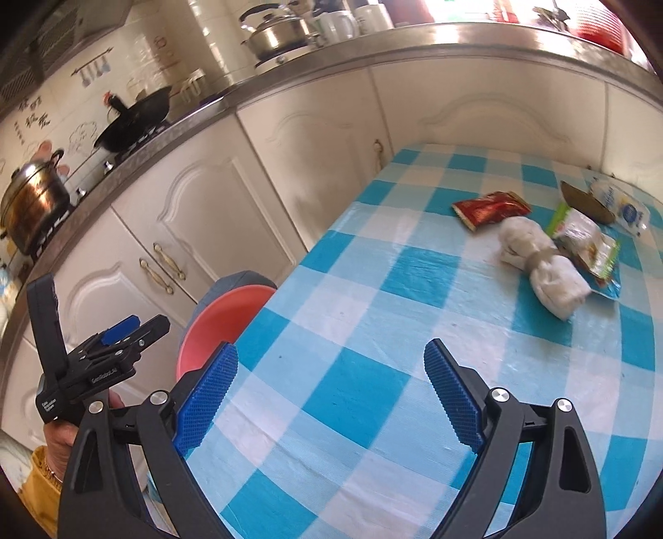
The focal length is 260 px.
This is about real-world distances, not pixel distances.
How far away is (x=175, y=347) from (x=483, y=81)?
2.999ft

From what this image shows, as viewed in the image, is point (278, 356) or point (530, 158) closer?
point (278, 356)

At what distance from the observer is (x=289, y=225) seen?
86.3 cm

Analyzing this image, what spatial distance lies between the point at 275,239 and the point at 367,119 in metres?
0.517

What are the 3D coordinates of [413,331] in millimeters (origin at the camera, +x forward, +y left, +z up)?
(177, -58, -41)

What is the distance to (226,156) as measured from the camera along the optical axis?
0.605 meters

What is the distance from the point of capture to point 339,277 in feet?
0.773

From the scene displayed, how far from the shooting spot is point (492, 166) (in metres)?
0.289

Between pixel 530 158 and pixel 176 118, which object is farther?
pixel 176 118

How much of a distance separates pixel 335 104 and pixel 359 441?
53.0 centimetres

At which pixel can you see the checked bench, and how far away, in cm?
(372, 331), 18.8 cm

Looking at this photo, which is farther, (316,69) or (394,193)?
(316,69)

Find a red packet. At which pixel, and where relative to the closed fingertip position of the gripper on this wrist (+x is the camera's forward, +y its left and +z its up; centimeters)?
(490, 209), offset (8.1, -15.4, 10.1)

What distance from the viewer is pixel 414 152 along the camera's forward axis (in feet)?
1.229

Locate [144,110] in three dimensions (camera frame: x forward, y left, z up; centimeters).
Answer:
(46.6, 54.6, 47.7)

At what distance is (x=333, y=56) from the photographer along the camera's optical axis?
32.0 centimetres

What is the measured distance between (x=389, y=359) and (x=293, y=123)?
21.90 inches

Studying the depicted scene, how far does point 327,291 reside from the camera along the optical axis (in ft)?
0.751

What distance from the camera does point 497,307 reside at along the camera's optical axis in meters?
0.163
